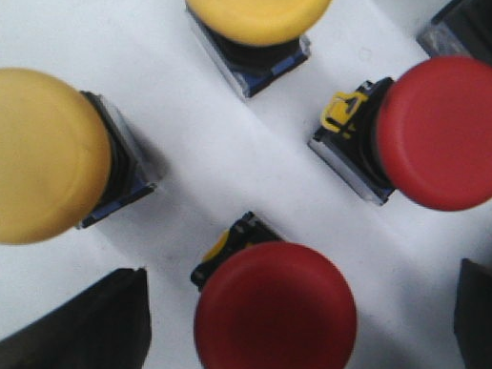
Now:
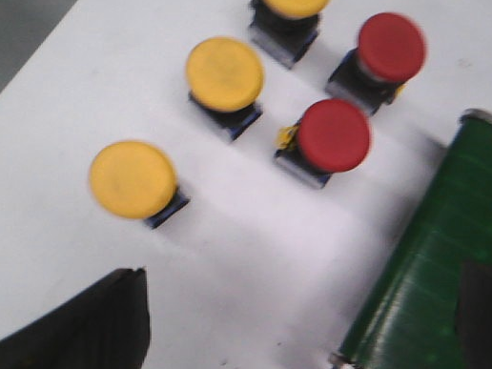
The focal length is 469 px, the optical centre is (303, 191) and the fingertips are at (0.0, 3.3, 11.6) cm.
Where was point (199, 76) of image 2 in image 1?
out of view
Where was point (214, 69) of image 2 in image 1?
out of view
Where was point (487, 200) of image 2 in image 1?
out of view
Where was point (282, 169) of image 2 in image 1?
[319, 159]
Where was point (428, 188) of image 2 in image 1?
out of view
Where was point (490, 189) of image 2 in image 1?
out of view
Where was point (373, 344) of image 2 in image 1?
out of view
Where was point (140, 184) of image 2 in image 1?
[26, 180]
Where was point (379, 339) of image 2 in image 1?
out of view
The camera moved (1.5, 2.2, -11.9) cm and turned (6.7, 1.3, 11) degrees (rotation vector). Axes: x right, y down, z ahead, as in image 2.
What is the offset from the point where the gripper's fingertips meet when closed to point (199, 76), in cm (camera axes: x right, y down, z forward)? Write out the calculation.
Match in image 1: out of view, so can't triangulate
Depth ≈ 22.7 cm
Right of the camera = (x − centre x) × depth ÷ focal length = (199 − 303) × 22.7 ÷ 469 = -5.0 cm
Down from the camera = (y − centre y) × depth ÷ focal length = (76 − 191) × 22.7 ÷ 469 = -5.6 cm
Offset = (right, down, depth) − fingertips = (-5.0, -5.6, 22.7) − (0.0, 3.3, 11.6) = (-5.0, -8.9, 11.1) cm
Between the fingers? no
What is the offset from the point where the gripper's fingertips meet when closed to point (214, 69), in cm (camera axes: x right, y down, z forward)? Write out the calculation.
Match in image 1: out of view, so can't triangulate
Depth ≈ 22.8 cm
Right of the camera = (x − centre x) × depth ÷ focal length = (214 − 303) × 22.8 ÷ 469 = -4.3 cm
Down from the camera = (y − centre y) × depth ÷ focal length = (69 − 191) × 22.8 ÷ 469 = -5.9 cm
Offset = (right, down, depth) − fingertips = (-4.3, -5.9, 22.8) − (0.0, 3.3, 11.6) = (-4.3, -9.2, 11.2) cm
Between the fingers? no
